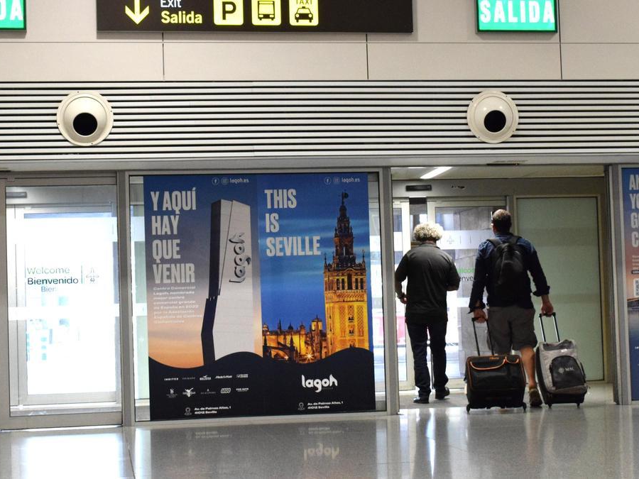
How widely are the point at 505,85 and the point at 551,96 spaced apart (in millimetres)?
429

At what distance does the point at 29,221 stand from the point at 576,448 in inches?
191

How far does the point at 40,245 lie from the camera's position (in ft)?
26.1

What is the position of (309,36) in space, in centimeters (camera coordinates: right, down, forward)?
(-9, -172, 773)

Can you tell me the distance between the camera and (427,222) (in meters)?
9.57

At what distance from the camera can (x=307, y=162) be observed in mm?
7937

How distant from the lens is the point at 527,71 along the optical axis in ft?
25.9

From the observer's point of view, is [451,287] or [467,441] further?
[451,287]

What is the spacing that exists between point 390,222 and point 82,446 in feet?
10.4

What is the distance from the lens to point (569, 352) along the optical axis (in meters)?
7.97

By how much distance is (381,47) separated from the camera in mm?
7777

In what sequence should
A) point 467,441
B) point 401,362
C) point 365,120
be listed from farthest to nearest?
1. point 401,362
2. point 365,120
3. point 467,441

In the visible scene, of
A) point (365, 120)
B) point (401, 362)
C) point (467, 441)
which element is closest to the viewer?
point (467, 441)

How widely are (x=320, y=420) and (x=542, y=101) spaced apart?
11.1ft

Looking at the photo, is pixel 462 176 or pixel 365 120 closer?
pixel 365 120

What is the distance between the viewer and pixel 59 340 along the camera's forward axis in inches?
313

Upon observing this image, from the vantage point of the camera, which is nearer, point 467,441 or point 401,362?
point 467,441

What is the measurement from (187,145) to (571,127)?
3.32 metres

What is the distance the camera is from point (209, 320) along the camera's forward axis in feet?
25.9

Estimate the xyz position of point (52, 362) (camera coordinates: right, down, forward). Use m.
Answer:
(-2.30, 1.06, 7.92)

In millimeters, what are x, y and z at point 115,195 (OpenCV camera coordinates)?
(-1779, -384, 8011)

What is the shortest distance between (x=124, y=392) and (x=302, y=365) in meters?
1.54

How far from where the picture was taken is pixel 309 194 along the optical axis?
8.09m
